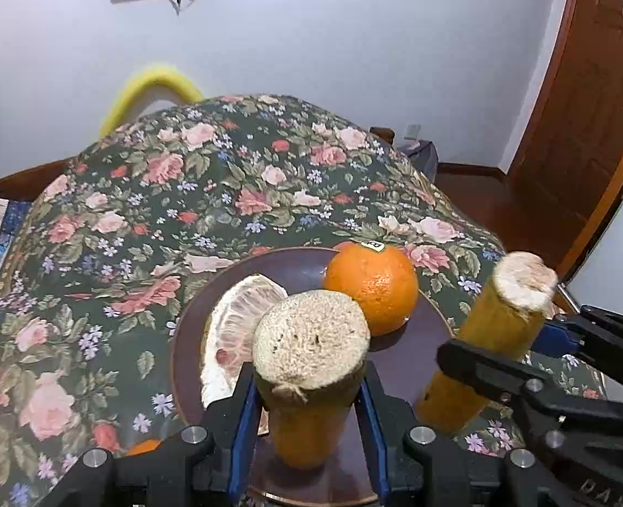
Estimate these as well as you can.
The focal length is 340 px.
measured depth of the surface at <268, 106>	22.5 inches
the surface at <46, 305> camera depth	8.5 inches
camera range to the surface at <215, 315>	8.2 inches
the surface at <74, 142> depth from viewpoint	43.5 inches
